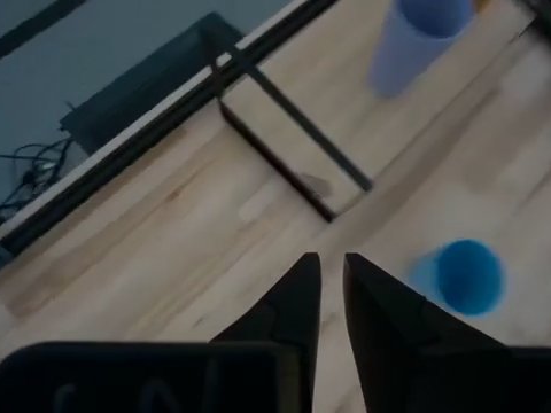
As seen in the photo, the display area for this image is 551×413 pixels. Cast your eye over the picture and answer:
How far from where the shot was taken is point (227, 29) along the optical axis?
91.0 cm

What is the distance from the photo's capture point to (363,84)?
17.96 inches

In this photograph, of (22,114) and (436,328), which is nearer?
(436,328)

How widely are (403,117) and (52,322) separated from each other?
1.573 ft

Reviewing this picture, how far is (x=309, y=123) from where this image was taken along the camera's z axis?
302 mm

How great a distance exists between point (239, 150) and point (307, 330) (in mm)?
433

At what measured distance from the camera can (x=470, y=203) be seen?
1.559 feet

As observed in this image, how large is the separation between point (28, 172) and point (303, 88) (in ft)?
4.045

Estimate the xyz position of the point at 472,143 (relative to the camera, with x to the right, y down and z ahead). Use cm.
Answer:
(27.0, -8.6, 49.2)

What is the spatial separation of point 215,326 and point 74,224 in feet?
0.687

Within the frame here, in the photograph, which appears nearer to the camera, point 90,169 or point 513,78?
point 90,169

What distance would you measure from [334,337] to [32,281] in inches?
14.14

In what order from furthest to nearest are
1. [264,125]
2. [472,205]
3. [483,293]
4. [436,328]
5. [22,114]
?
[22,114] > [472,205] > [264,125] > [483,293] > [436,328]

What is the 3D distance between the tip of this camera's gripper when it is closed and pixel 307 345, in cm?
5.0

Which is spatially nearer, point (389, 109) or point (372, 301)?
point (372, 301)

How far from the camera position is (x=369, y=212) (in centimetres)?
47.0

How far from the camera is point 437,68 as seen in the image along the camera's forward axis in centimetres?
46.4

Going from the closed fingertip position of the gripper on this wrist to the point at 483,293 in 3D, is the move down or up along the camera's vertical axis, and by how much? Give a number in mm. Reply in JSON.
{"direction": "down", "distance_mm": 73}

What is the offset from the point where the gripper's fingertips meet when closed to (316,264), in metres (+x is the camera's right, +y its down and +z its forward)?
(-0.007, -0.005, -0.013)

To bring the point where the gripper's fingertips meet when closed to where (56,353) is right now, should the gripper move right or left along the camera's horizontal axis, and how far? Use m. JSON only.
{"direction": "left", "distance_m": 0.039}

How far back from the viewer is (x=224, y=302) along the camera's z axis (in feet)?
1.463

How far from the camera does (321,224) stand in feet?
1.530

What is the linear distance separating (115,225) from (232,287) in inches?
6.31

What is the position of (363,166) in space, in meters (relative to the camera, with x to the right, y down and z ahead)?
(0.105, -0.047, 0.436)

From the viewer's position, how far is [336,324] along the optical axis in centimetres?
44.3

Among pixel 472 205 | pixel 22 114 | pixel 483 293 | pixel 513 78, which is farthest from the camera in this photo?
pixel 22 114

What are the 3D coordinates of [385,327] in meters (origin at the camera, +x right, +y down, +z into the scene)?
(0.021, 0.023, 0.068)
